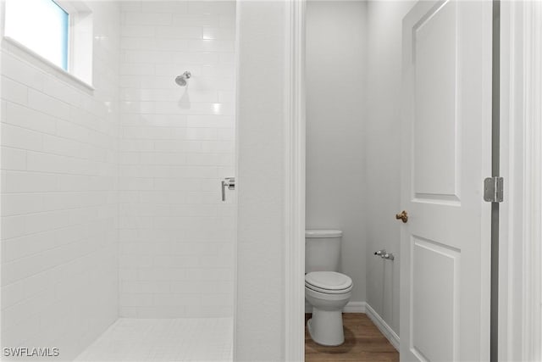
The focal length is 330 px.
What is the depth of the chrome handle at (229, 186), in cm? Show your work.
Edge pixels: (225, 177), (225, 201)
Physical span ≈ 13.7 cm
Apparent span = 201 − 177 = 24 px
Depth = focal length × physical span / apparent span = 330 × 13.7 / 24 = 188.4 cm
